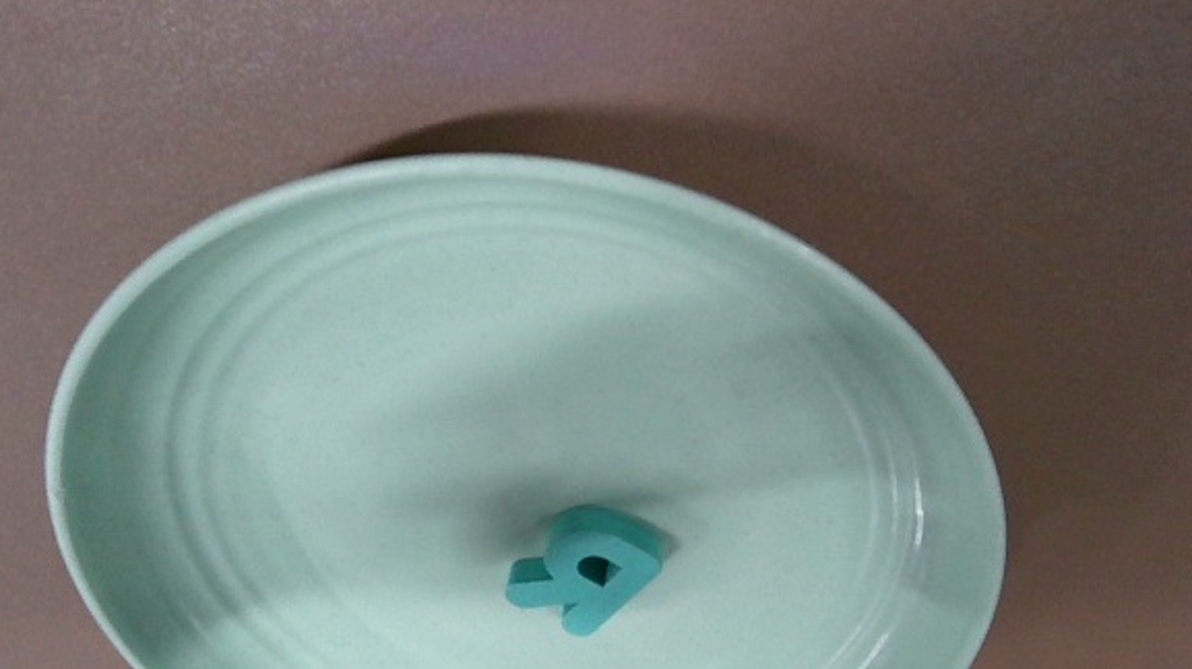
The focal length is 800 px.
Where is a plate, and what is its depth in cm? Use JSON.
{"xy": [333, 411], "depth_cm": 17.3}
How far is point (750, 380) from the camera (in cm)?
16.4
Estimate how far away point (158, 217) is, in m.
0.15
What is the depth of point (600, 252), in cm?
14.8
